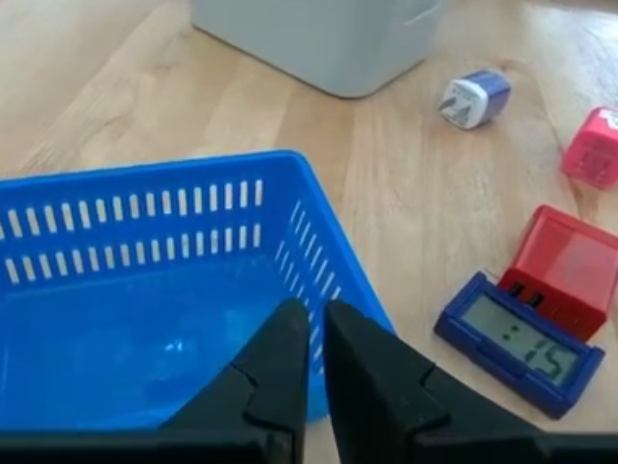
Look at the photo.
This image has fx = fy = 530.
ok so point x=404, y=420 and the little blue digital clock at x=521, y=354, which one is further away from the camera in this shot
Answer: The little blue digital clock at x=521, y=354.
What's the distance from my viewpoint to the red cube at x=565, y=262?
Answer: 26cm.
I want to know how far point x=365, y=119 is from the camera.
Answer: 37cm.
